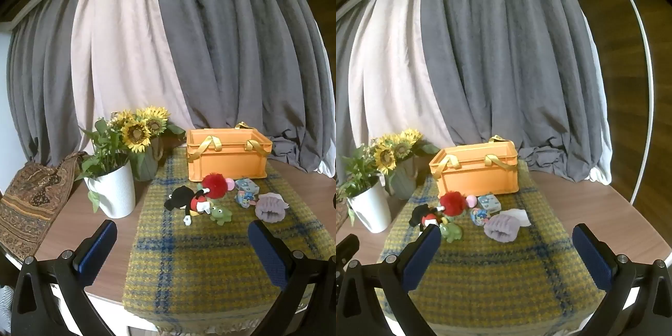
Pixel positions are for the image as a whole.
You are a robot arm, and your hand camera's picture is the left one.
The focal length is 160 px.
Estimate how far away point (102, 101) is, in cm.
53.5
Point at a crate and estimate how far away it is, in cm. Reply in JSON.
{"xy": [227, 158], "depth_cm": 49.9}
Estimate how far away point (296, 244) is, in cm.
28.1
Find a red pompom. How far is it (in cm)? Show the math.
Position in the image: (213, 186)
Edge pixels: (210, 173), (219, 198)
Size in pixels = sqrt((219 - 210)**2 + (198 - 173)**2) = 27 px
True size ~ 7.4 cm
Depth = focal length * true size / size in pixels = 160 * 7.4 / 27 = 43.9 cm
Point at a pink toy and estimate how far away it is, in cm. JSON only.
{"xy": [231, 184], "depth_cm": 47.6}
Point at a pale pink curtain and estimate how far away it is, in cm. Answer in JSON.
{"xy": [122, 65], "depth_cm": 48.0}
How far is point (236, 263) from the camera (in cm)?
27.6
